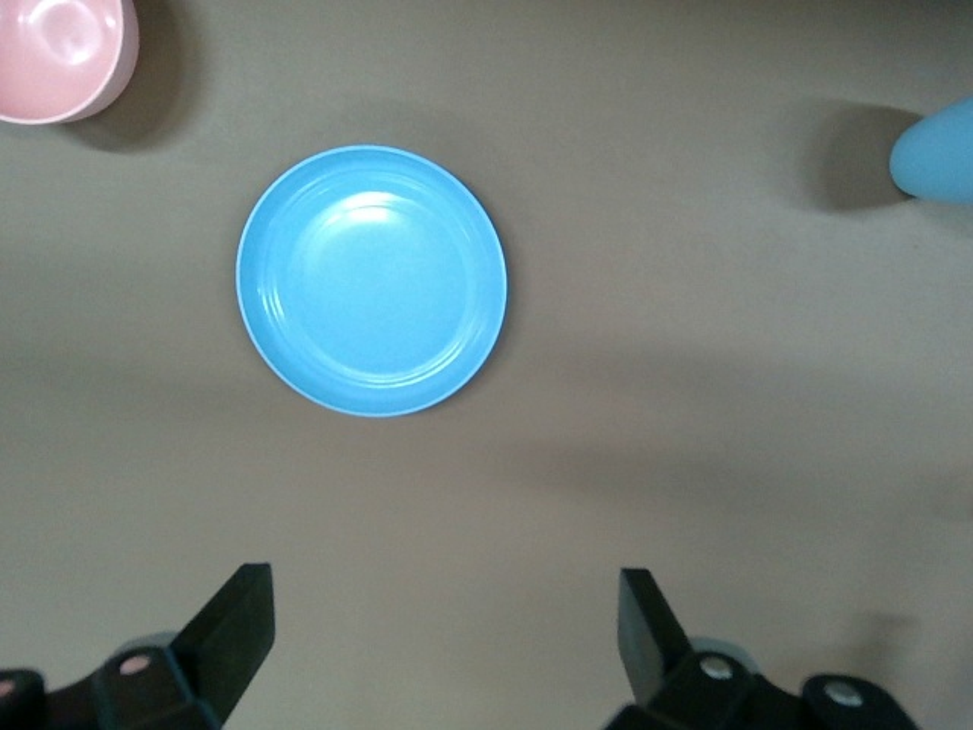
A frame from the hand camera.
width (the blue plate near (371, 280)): 20.2 centimetres
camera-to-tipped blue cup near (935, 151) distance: 38.8 centimetres
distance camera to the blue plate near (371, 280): 45.0 centimetres
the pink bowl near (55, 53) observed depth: 40.6 centimetres
